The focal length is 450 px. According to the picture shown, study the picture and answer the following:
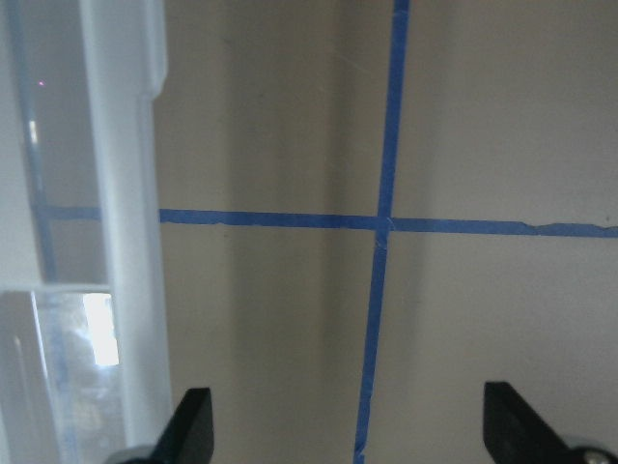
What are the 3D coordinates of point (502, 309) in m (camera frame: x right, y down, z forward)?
(0.146, 0.059, 0.343)

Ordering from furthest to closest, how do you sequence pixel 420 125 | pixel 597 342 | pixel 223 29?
pixel 597 342
pixel 420 125
pixel 223 29

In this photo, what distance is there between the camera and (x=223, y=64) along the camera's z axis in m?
0.282

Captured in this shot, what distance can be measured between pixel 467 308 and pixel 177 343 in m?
0.222

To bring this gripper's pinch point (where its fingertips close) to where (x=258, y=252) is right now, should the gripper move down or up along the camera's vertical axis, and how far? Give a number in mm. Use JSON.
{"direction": "up", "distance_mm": 43}

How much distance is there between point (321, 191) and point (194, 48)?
0.397 feet

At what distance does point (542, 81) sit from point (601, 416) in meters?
0.283

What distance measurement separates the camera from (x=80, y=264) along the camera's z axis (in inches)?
12.47

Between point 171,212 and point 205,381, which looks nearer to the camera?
point 171,212

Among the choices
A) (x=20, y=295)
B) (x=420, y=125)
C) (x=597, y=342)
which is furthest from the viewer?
(x=597, y=342)

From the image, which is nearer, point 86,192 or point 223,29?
point 223,29

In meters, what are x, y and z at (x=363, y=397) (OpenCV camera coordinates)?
(0.042, 0.133, 0.362)

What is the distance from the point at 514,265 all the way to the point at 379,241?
0.103 meters

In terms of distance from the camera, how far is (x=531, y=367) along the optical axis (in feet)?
1.179

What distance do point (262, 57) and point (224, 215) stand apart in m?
0.106

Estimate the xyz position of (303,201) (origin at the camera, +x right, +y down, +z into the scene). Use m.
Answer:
(-0.005, -0.021, 0.311)

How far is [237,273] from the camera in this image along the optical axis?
325 mm

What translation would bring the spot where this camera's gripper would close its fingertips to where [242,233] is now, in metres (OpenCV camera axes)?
(-0.060, -0.057, 0.156)

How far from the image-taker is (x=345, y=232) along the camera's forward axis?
0.319 meters

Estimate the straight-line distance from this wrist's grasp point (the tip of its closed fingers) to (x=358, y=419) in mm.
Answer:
230

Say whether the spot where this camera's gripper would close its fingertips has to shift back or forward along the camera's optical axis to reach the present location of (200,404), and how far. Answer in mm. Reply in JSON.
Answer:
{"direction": "back", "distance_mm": 28}

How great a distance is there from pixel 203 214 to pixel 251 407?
163mm

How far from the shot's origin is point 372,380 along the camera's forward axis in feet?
1.171

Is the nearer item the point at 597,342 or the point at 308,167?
the point at 308,167

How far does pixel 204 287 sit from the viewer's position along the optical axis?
1.072 ft

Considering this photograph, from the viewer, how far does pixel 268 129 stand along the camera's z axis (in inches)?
11.63

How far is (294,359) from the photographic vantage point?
0.348 m
